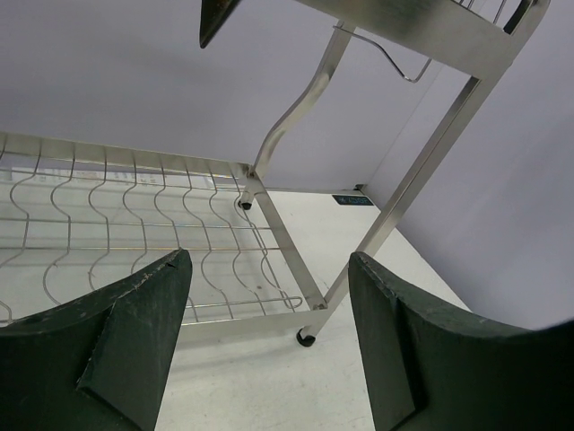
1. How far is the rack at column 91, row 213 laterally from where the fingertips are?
left 0.248 metres
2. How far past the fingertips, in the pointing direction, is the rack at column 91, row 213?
0.217 metres
